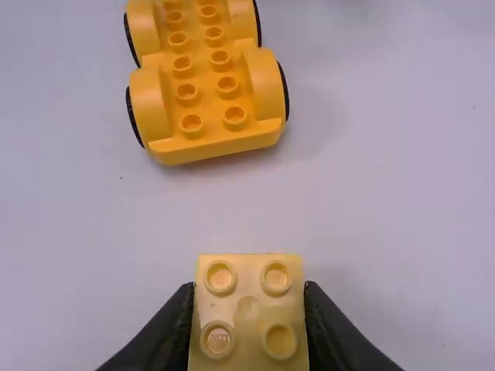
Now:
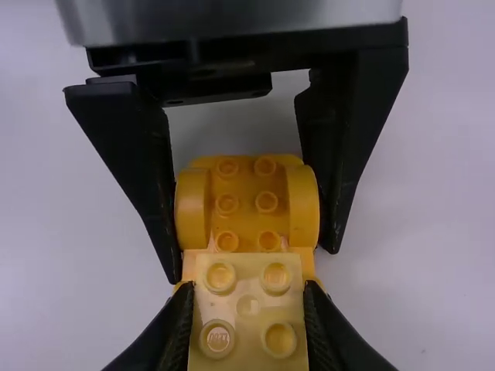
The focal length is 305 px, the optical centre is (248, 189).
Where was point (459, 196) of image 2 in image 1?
[467, 15]
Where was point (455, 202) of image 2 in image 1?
[466, 19]
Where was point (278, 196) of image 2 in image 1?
moved
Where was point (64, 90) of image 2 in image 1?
moved
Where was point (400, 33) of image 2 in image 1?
moved
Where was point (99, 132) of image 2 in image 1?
moved
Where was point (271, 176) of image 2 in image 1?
moved
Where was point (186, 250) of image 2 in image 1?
moved
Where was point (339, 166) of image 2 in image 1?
moved
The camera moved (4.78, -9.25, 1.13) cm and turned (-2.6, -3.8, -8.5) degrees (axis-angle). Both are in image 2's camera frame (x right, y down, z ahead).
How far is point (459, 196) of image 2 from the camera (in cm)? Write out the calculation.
Same point in image 1: (467, 15)
Lens distortion: small
With the camera's turn undone = (467, 15) rotated by (2.6, 3.8, 8.5) degrees = (533, 25)
Disparity in y = 25 - 196 = -171 px
Pixels from centre = 25 - 189 = -164 px
Depth = (focal length * move down - pixels from centre * move ahead) / disparity = (305 * (-9.25) - (-164) * 1.13) / (-171) = (-2821.25 - (-185.32)) / (-171) = -2635.93 / (-171) = 15.4 cm
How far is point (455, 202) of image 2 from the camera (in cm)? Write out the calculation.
Same point in image 1: (466, 19)
Lens distortion: small
With the camera's turn undone = (466, 19) rotated by (2.6, 3.8, 8.5) degrees = (531, 29)
Disparity in y = 29 - 202 = -173 px
Pixels from centre = 29 - 189 = -160 px
Depth = (focal length * move down - pixels from centre * move ahead) / disparity = (305 * (-9.25) - (-160) * 1.13) / (-173) = (-2821.25 - (-180.8)) / (-173) = -2640.45 / (-173) = 15.3 cm
